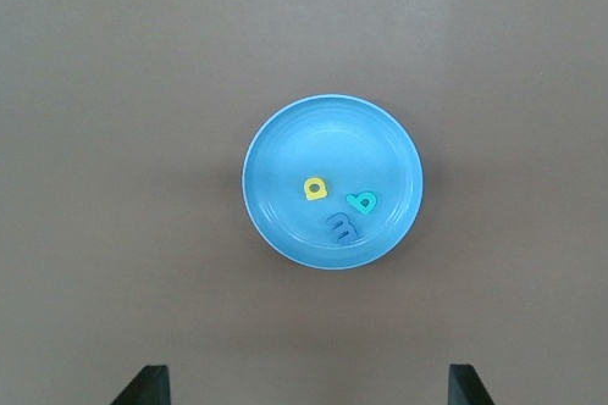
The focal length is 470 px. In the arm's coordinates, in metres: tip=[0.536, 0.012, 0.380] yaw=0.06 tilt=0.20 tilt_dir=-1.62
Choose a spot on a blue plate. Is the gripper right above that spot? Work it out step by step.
Blue plate: at (332, 178)
Spot straight below the gripper: (338, 156)
Gap right in the image ≈ -0.006 m
Gap up in the image ≈ -0.025 m
Image right, in the arm's axes = (cos(yaw), sin(yaw)) = (cos(0.06), sin(0.06)) = (0.998, 0.060)
Image up, in the arm's axes = (-sin(yaw), cos(yaw)) = (-0.060, 0.998)
Move = gap right × image right + gap up × image up = -0.006 × (0.998, 0.060) + (-0.025) × (-0.060, 0.998) = (-0.004, -0.025) m
Target = tip + move = (0.536, 0.012) + (-0.004, -0.025) = (0.532, -0.013) m
Length of the move = √((-0.004)² + (-0.025)²) = 0.025 m
Lined up (within 0.02 m)? 0.025 ≥ 0.02, so no
